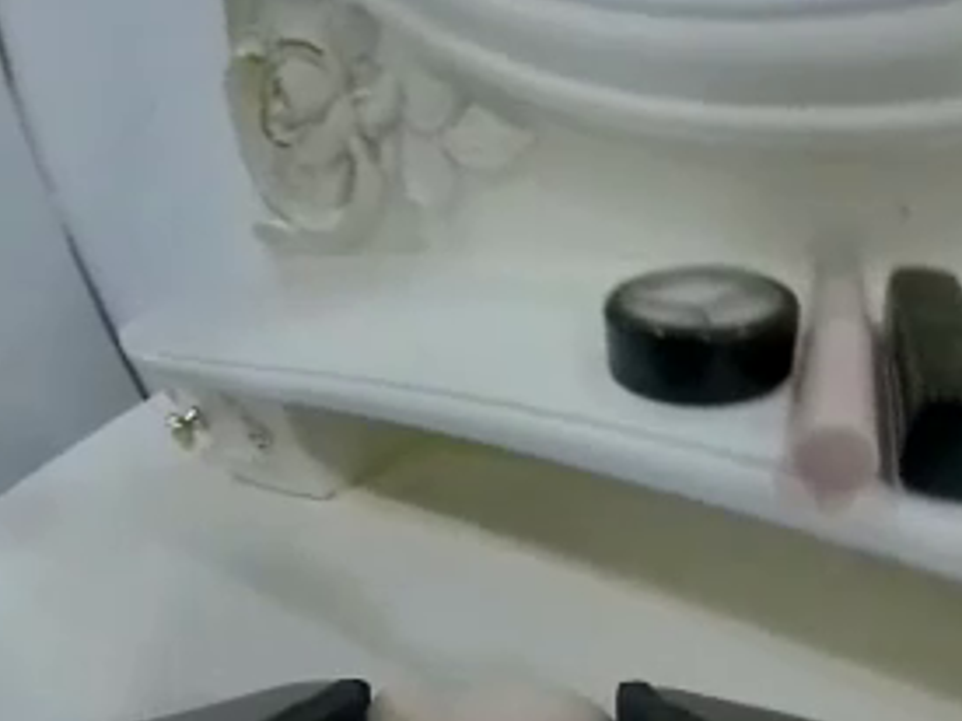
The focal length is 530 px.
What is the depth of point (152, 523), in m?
0.284
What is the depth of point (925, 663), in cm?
14.1
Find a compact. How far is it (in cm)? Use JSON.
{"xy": [708, 334], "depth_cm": 11.7}
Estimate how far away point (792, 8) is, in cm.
12.3
